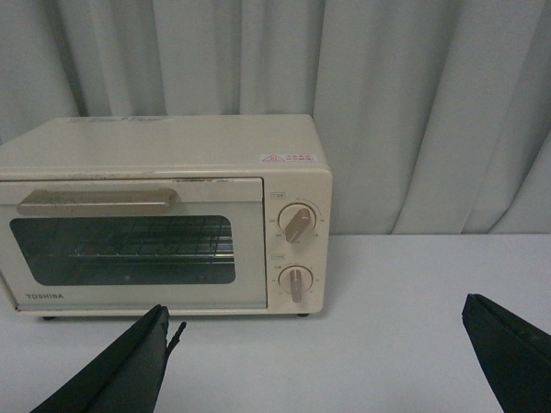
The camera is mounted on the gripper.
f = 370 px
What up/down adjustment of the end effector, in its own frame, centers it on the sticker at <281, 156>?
down by 2.0 inches
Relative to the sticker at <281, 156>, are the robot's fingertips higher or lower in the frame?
lower
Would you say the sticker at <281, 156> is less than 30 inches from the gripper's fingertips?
yep
